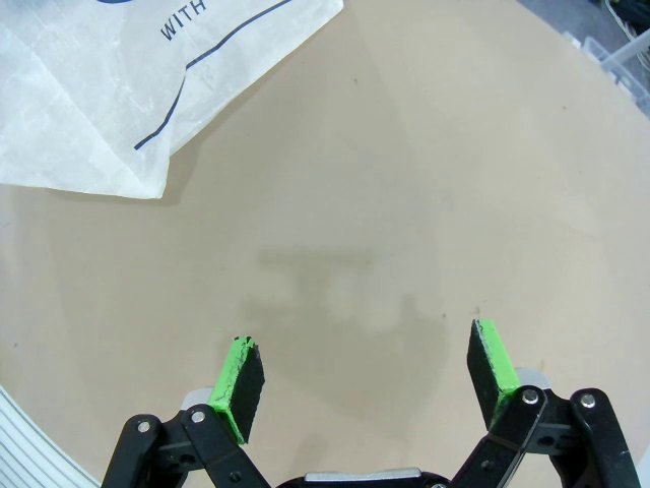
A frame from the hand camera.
Q1. What's the camera depth reading for the point at (190, 29) (centimeters)?
A1. 18.6 cm

Q2. I want to know how far the point at (23, 331) is from the camera. Give it in centimeters.
A2. 22.7 cm

Q3. distance from camera to the point at (452, 362) (centimeters)?
A3. 24.7 cm

Q4. How far into the scene is the point at (247, 291), counting from the camera (centimeters)?
A4. 24.3 cm

